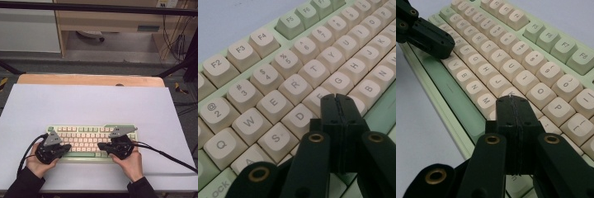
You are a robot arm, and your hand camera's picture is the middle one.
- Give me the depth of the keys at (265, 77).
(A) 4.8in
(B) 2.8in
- A
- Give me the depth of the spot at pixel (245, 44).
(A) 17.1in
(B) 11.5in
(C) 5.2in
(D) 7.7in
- C
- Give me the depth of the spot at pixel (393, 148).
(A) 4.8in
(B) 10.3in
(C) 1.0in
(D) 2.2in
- D
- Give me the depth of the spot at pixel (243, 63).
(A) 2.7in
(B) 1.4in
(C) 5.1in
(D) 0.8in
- C
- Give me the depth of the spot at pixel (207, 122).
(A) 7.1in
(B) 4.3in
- B
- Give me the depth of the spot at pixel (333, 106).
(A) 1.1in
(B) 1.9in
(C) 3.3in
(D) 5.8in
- C
